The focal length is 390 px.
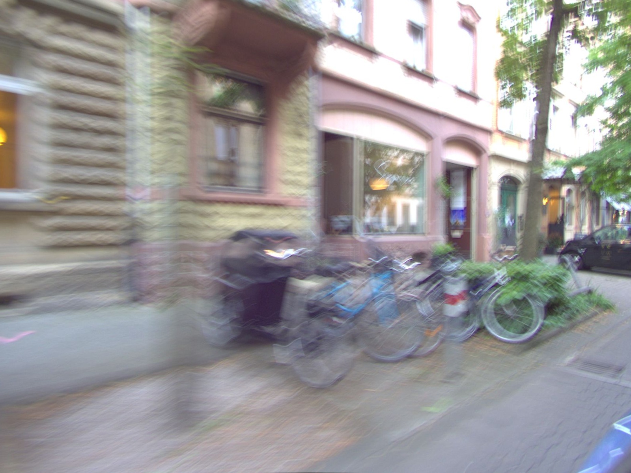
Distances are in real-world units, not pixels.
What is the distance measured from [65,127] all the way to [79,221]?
1.27m

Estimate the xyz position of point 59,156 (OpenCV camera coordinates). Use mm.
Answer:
(-3503, -1052, 5313)

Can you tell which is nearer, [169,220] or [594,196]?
[169,220]

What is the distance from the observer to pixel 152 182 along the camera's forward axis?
6061 mm

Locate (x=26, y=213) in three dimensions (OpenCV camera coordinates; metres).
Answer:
(-3.83, -0.30, 5.15)

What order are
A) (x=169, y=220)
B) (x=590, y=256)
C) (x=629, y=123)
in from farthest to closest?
1. (x=629, y=123)
2. (x=590, y=256)
3. (x=169, y=220)

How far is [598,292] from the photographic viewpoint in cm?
813

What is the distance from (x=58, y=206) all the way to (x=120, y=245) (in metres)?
0.95

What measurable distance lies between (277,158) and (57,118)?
3627mm

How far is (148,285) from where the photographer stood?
6.02 metres

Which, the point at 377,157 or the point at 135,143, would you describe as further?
the point at 377,157

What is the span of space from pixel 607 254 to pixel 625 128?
246 inches

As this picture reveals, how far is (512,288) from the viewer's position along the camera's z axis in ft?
16.8

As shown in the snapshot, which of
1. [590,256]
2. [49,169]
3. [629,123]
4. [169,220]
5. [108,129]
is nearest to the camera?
[49,169]

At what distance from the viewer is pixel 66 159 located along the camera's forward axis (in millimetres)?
5364

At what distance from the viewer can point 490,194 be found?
14039 mm

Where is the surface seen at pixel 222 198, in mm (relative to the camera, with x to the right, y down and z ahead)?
(-1625, -641, 6831)

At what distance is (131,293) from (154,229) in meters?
0.99

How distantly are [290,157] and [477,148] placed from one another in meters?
8.39

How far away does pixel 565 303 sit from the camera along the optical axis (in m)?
6.31

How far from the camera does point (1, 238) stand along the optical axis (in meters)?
5.03

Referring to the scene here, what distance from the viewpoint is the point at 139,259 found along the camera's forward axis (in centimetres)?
590
